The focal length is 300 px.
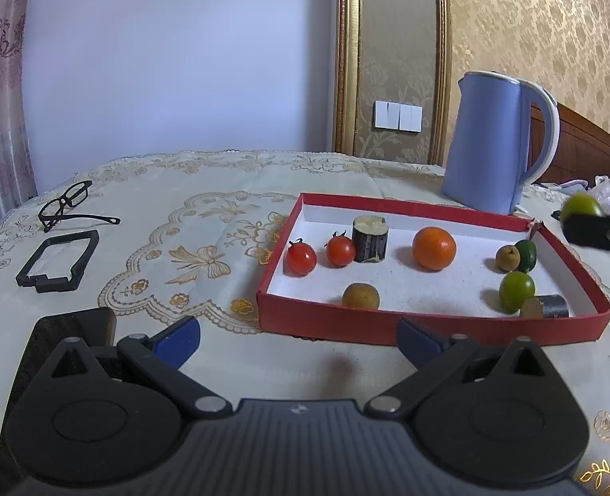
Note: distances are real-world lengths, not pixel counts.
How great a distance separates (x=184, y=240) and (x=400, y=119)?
2.759 feet

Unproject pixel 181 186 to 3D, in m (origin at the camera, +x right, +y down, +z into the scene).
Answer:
(-0.207, -0.104, 0.467)

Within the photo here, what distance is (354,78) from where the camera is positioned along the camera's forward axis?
0.798 metres

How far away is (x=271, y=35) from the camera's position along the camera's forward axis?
0.789 m

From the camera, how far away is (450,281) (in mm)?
252

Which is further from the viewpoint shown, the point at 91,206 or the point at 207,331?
the point at 91,206

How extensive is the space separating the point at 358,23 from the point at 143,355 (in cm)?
97.9

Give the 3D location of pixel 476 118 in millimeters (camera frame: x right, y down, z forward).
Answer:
(275, -205, 387)

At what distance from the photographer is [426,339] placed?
100mm

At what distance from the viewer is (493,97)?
1.157 ft

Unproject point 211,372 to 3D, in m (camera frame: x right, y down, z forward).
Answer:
(-0.056, 0.076, 0.163)

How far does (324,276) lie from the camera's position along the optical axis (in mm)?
256

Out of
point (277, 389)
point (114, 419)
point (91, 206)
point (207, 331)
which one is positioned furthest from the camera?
point (91, 206)

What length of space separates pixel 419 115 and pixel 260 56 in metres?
0.561

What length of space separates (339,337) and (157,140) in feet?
3.223

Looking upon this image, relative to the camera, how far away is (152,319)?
0.197m

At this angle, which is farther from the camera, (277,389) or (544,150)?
(544,150)

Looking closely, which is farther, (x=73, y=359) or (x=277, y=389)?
(x=277, y=389)

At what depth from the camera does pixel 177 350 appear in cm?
10.8

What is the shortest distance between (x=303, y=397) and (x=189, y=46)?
103.1cm

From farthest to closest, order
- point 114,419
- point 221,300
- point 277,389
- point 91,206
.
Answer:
point 91,206, point 221,300, point 277,389, point 114,419

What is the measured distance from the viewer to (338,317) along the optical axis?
178mm

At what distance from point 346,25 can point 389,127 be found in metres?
0.363
